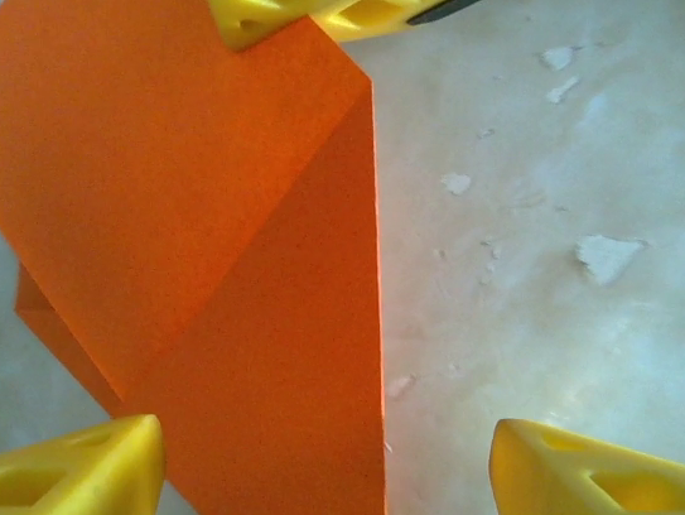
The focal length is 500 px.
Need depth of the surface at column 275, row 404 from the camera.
approx. 0.105m
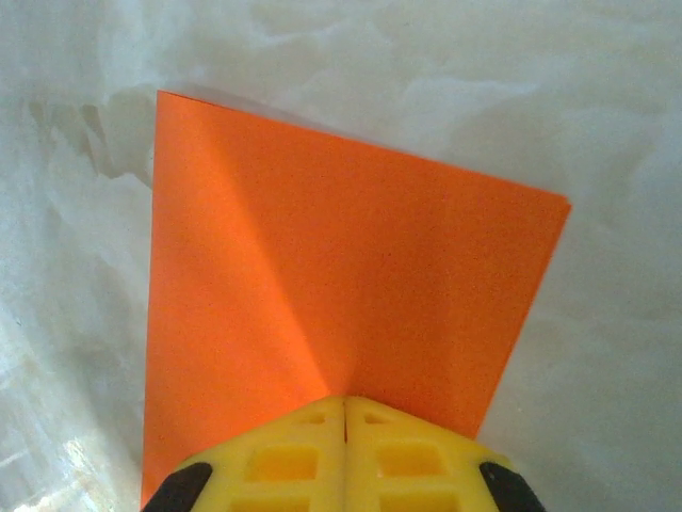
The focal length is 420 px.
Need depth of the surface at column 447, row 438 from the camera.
approx. 0.071m
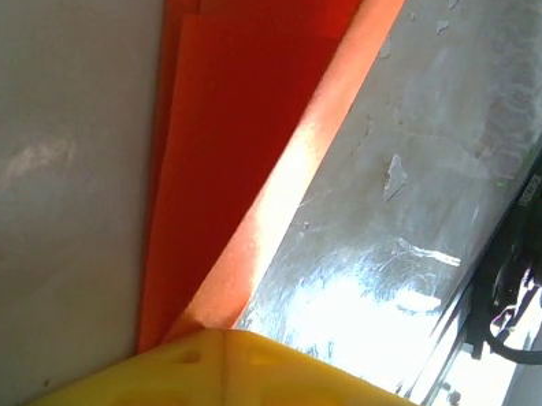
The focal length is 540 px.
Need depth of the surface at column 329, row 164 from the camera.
approx. 0.122m
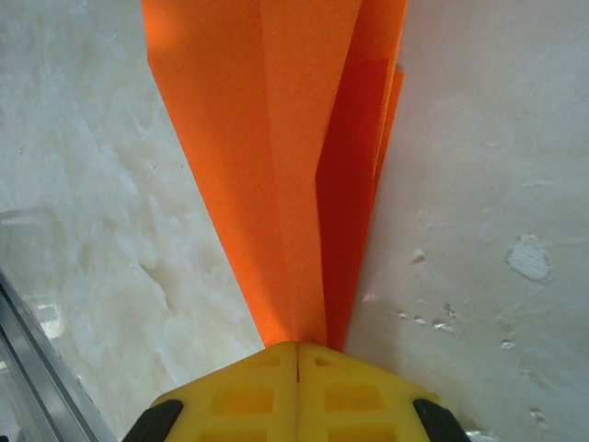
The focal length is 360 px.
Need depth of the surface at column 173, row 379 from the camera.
approx. 0.132m
